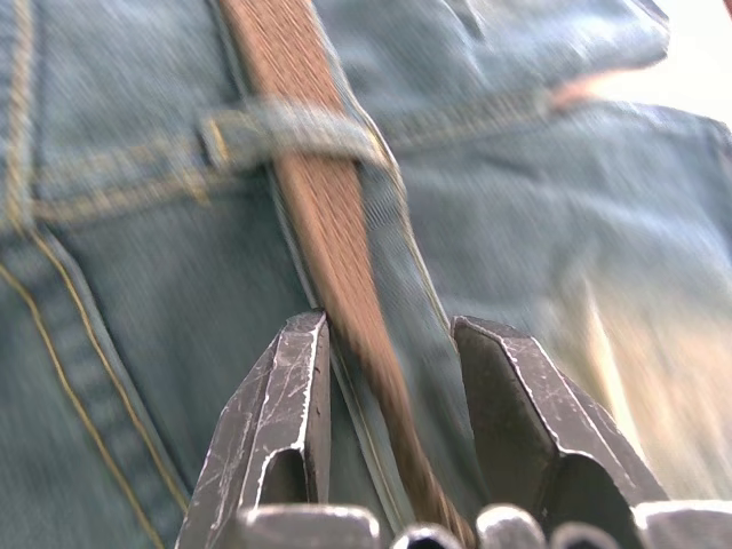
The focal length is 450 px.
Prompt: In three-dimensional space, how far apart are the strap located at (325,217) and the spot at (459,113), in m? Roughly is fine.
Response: My estimate is 0.09 m.

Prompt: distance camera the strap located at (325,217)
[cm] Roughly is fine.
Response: Looks like 10 cm.

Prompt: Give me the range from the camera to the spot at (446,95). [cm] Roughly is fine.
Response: Depth: 17 cm.

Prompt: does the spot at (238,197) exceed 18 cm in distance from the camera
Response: nope

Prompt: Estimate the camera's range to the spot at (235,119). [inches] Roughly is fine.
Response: Depth: 4 in.

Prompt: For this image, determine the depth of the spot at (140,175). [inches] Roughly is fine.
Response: Roughly 4 in from the viewpoint.

